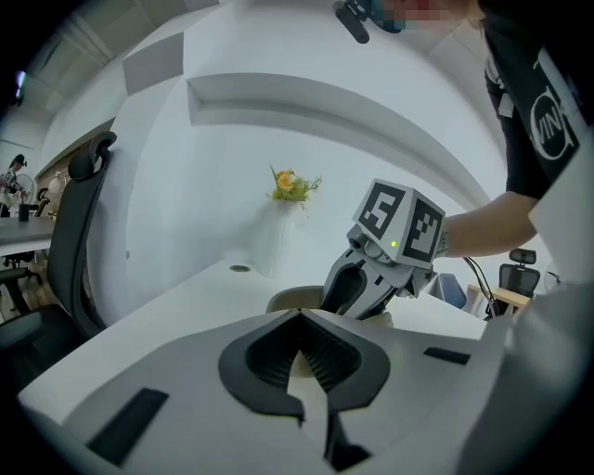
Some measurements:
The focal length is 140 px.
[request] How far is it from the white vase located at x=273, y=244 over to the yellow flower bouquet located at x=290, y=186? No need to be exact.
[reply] 17 centimeters
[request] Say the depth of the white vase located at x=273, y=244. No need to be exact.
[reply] 41 centimeters
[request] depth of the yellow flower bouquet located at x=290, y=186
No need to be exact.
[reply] 37 centimeters
